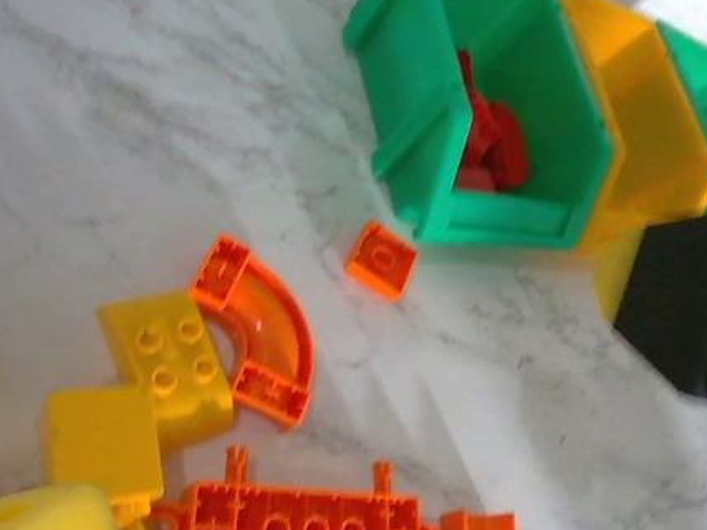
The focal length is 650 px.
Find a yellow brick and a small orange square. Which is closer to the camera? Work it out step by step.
Yellow brick: pixel (171, 363), depth ≈ 24.3 cm
Small orange square: pixel (381, 257), depth ≈ 33.8 cm
Comparison: 24.3 < 33.8
Answer: yellow brick
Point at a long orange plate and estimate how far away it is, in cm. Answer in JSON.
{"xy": [295, 529], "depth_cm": 24.7}
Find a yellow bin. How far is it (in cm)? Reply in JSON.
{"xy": [651, 139], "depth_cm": 48.6}
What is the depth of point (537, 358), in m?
0.392
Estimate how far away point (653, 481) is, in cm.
41.3
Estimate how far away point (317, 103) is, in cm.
36.5
